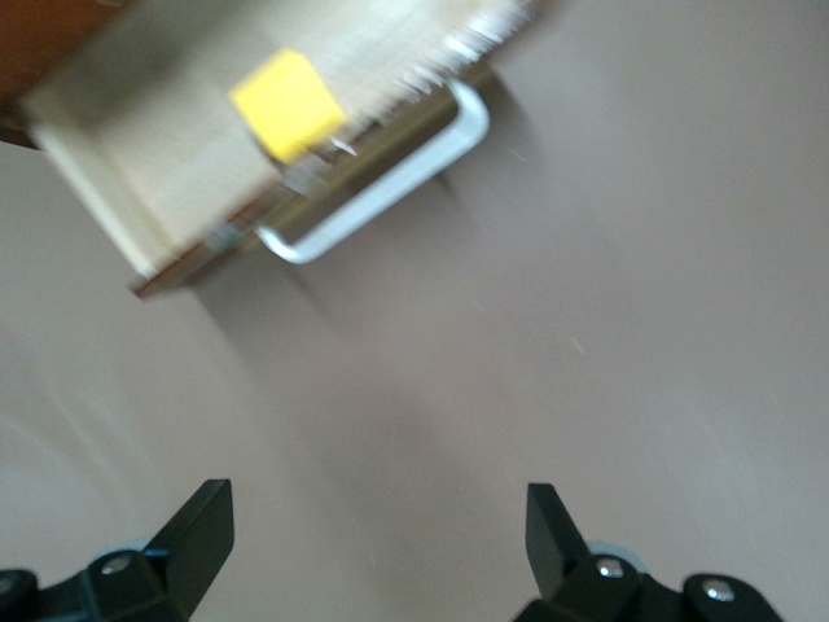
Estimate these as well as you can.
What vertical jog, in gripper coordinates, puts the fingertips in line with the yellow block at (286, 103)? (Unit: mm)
up by 174
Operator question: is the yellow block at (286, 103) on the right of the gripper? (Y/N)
N
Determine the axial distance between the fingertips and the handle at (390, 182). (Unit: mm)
194
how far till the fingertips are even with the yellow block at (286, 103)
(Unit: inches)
6.8
